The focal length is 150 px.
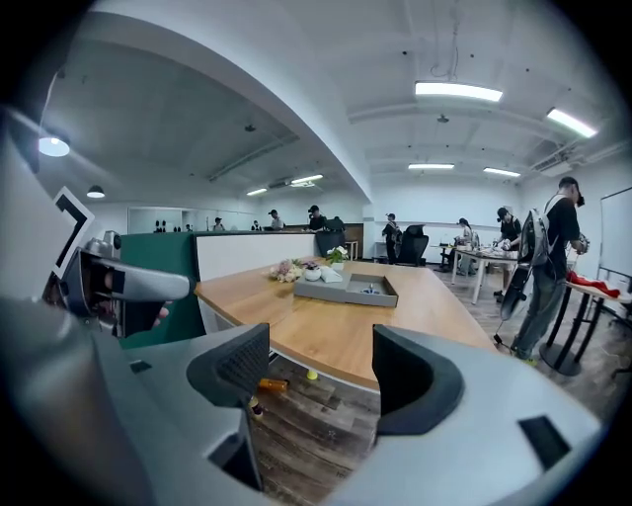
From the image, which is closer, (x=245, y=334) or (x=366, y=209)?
(x=245, y=334)

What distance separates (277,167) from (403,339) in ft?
18.275

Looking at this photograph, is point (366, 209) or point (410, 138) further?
point (366, 209)

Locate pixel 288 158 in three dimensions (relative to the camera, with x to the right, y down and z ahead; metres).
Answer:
(-0.853, -2.833, 4.034)

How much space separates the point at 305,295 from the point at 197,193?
21.648ft

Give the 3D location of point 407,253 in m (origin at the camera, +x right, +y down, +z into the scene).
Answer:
(1.180, 0.009, 1.791)

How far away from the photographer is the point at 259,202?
670.3 cm

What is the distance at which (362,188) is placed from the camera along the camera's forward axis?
11.696ft

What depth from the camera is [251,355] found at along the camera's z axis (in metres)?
0.065

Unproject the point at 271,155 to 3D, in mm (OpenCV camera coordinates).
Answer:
(-1346, -2834, 3823)

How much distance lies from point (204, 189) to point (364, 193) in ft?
19.250

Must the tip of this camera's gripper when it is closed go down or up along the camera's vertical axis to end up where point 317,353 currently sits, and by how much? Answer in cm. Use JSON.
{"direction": "down", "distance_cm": 13.5}

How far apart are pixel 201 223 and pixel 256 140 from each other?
151.22 inches

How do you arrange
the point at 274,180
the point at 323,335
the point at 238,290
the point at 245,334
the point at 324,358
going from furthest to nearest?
the point at 274,180 → the point at 238,290 → the point at 323,335 → the point at 324,358 → the point at 245,334

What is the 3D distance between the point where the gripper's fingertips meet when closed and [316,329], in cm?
25.0

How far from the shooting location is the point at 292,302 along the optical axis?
1.483 ft

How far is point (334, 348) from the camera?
0.263m

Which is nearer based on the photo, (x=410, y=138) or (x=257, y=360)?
(x=257, y=360)

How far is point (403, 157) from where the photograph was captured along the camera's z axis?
3.573 meters

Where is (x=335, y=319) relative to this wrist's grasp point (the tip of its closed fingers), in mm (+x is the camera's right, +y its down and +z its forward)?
(53, 120, 259)

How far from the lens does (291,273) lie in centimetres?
65.2

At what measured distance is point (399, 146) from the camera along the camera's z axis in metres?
3.211

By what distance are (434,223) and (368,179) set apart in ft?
8.267

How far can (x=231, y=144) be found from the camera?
3115 millimetres

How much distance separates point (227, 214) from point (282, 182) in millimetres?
2783

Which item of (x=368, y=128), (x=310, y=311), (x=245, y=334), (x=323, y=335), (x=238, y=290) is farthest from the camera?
(x=368, y=128)

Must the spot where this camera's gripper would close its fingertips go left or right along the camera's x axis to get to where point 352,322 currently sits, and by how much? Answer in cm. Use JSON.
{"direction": "right", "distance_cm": 9.4}
